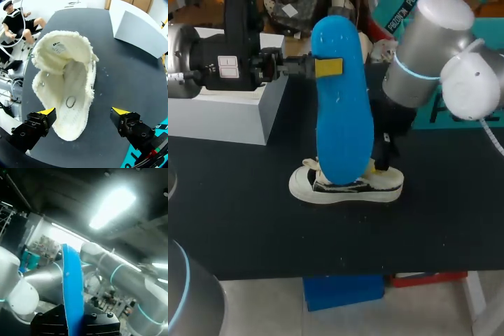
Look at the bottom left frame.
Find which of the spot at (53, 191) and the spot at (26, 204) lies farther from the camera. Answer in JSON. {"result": "spot at (26, 204)"}
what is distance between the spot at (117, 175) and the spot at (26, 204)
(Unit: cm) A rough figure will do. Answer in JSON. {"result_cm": 456}
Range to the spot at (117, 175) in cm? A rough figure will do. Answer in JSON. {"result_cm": 204}
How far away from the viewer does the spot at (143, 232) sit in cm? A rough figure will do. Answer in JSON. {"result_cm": 347}
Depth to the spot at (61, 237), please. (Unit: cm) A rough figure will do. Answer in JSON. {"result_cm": 545}
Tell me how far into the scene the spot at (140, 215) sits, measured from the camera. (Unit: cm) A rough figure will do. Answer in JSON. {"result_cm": 286}
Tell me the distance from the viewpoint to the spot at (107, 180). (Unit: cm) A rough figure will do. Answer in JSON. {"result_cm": 230}
